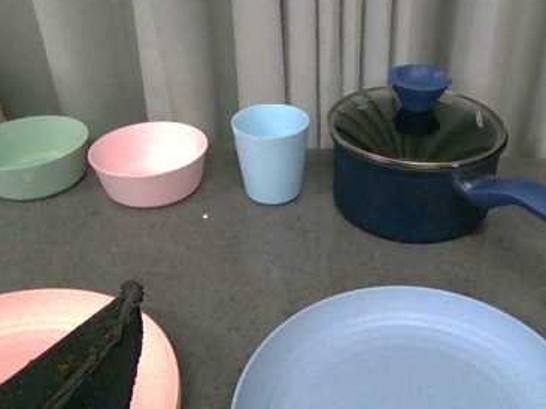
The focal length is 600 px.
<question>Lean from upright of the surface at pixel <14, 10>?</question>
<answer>3 deg.</answer>
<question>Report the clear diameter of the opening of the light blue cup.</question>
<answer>77 millimeters.</answer>
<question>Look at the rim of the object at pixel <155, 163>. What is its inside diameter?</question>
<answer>112 millimeters.</answer>
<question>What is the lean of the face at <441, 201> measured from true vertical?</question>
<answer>9 deg.</answer>
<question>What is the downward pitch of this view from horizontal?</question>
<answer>32 deg.</answer>
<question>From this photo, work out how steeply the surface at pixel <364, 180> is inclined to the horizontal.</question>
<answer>81 deg.</answer>
